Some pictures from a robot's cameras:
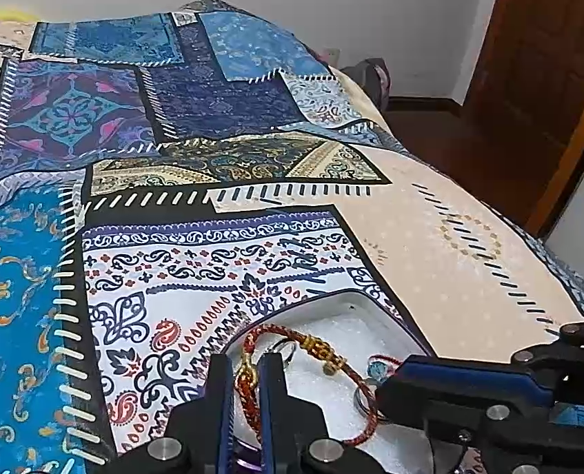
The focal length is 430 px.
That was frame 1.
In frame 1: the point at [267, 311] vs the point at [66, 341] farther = the point at [267, 311]
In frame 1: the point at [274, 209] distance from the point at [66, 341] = 16.0 centimetres
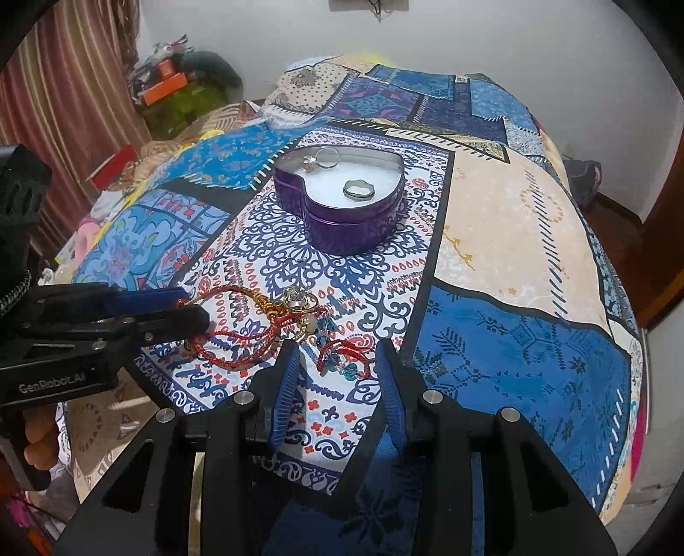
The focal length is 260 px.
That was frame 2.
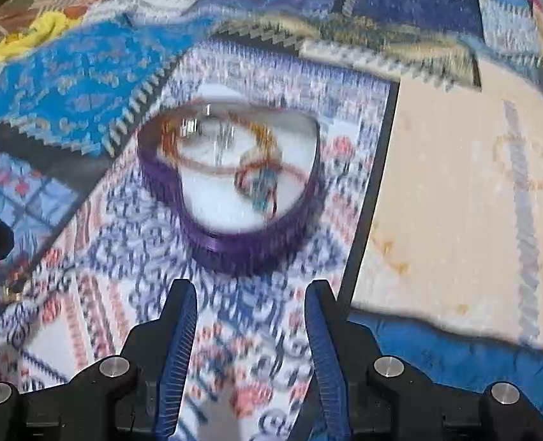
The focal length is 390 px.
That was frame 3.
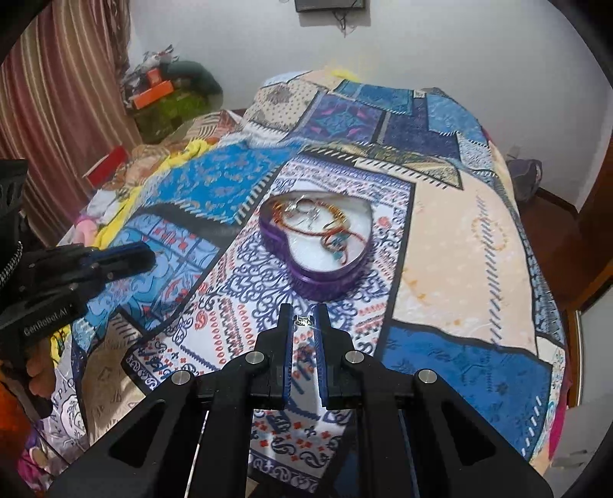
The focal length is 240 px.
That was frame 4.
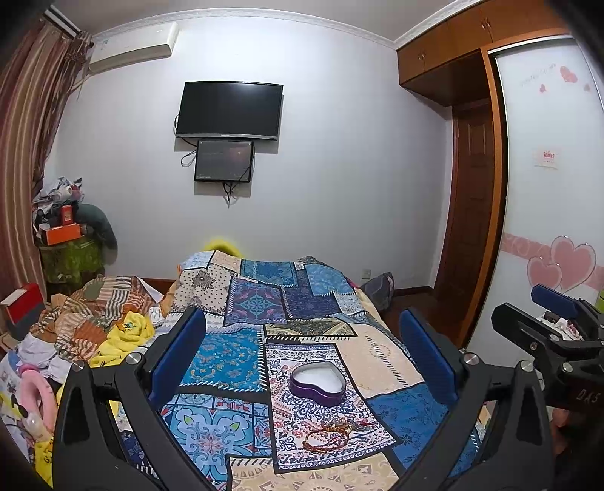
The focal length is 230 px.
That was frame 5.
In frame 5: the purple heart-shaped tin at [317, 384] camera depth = 36.2 centimetres
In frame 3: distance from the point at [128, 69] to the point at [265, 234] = 24.7 centimetres
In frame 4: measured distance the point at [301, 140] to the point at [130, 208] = 38.6 centimetres
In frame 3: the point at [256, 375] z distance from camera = 15.8 centimetres
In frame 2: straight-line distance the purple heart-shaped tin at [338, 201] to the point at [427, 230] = 7.0 centimetres
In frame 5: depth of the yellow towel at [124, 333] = 50.6 centimetres
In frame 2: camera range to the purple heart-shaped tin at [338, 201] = 16.0 centimetres
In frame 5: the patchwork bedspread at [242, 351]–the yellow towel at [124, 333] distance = 40.2 centimetres
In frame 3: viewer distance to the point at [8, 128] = 25.8 centimetres
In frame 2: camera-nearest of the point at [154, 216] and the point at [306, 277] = the point at [306, 277]
